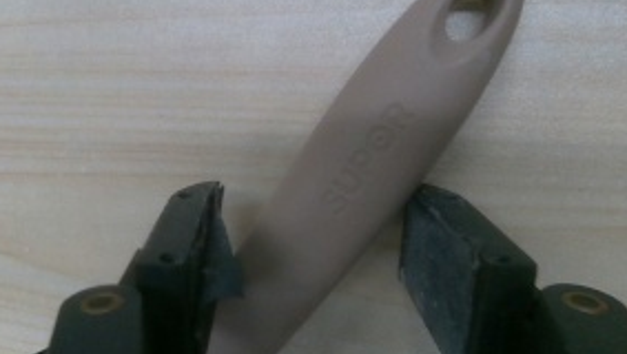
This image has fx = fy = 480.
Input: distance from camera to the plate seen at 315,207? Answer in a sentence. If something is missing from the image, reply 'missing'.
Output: missing
Input: What's the depth of pixel 410,257 in this frame? Answer in a sentence.
Output: The depth at pixel 410,257 is 0.095 m.
Input: Find the slender handle and give the pixel. If something is missing from the image, reply 'missing'.
Output: 373,153
